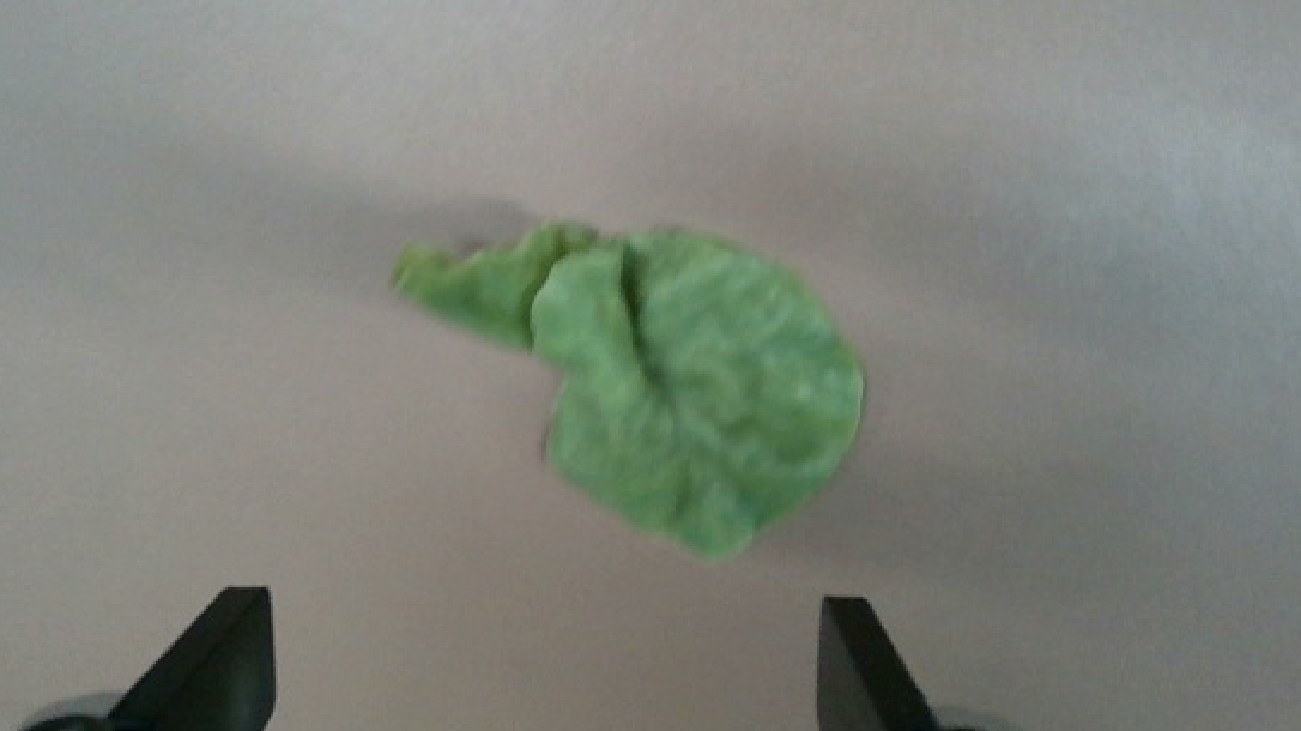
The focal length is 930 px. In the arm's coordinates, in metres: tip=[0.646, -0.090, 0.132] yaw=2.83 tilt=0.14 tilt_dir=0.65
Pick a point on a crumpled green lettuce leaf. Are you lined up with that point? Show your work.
Crumpled green lettuce leaf: at (696, 377)
Where the gripper would land: (608, 400)
Gap right in the image ≈ 0.028 m
Gap up in the image ≈ 0.008 m
Image right, in the arm's axes = (cos(yaw), sin(yaw)) = (cos(2.83), sin(2.83)) = (-0.952, 0.307)
Image up, in the arm's axes = (-sin(yaw), cos(yaw)) = (-0.307, -0.952)
Move = gap right * image right + gap up * image up = 0.028 * (-0.952, 0.307) + 0.008 * (-0.307, -0.952) = (-0.029, 0.001) m
Goal = tip + move = (0.646, -0.090) + (-0.029, 0.001) = (0.617, -0.089) m
Length of the move = sqrt((-0.029)^2 + 0.001^2) = 0.029 m
Lined up (within 0.02 m)? 0.029 >= 0.02, so no
